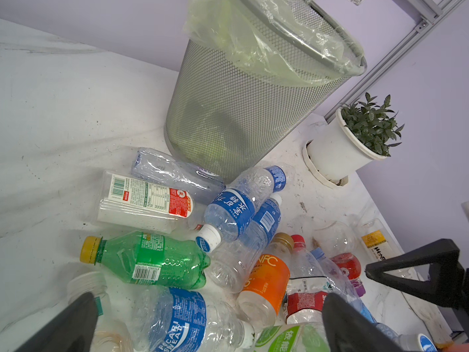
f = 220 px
Q: Which of the Pocari Sweat bottle located at 234,207 or the green bottle located at 147,258 would a right-to-left scan of the image pass over first?
A: The Pocari Sweat bottle
Q: Would the soda bottle located at 183,326 have a bigger row number than the green bottle located at 147,258 in an image array where row 0 is the top?
A: Yes
Q: Suppose a coordinate system puts the green bottle located at 147,258 at a lower x than the Pocari Sweat bottle located at 234,207. Toward which image side, left or right, does x increase?
A: Right
